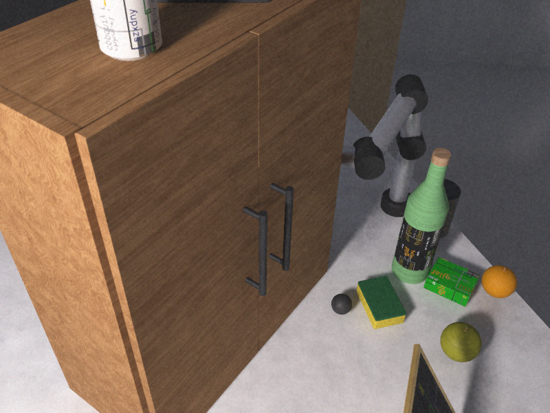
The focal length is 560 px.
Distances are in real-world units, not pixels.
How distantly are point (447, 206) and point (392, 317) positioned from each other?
0.228 metres

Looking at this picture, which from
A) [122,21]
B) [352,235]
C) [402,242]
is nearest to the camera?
[122,21]

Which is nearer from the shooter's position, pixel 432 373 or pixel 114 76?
pixel 114 76

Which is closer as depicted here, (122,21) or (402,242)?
(122,21)

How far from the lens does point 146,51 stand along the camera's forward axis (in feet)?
1.801

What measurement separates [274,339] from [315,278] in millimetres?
151

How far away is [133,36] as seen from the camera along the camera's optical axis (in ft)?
1.749

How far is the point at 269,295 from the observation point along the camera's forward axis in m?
0.940

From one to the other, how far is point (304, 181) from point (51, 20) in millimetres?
418

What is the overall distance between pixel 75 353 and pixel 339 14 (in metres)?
0.598

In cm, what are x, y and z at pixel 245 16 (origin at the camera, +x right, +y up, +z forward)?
(-3.4, 21.5, 63.5)

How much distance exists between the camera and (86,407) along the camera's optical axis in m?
0.928

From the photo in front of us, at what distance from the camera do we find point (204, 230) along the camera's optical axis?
67.7cm

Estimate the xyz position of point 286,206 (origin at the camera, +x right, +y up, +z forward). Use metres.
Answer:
(0.016, 0.000, 0.775)

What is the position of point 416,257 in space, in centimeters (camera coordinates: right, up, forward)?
(27.4, -9.9, 108.4)

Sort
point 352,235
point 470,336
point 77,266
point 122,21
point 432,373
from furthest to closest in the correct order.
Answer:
point 352,235 → point 470,336 → point 432,373 → point 77,266 → point 122,21

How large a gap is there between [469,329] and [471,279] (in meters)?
0.155

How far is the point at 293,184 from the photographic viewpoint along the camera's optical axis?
837 mm

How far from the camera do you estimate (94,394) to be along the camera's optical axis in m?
0.876

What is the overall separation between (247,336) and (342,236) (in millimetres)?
383

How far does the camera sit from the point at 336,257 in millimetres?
1184

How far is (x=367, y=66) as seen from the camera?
8.349 ft
